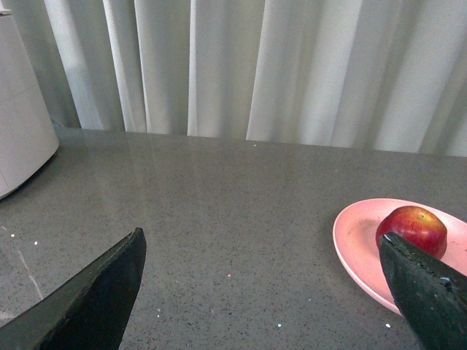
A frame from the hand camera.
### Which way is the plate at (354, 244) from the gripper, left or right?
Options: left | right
right

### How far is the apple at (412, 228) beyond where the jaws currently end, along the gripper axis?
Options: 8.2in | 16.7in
8.2in

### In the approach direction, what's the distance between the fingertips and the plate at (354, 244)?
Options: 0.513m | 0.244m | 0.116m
0.244m

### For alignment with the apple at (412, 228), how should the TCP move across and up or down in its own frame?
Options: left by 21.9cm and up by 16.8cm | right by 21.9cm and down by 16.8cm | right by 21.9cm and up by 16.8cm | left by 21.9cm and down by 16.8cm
right by 21.9cm and down by 16.8cm

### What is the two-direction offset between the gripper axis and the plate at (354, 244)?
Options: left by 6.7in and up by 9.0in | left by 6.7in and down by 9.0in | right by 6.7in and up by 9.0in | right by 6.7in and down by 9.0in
right by 6.7in and down by 9.0in

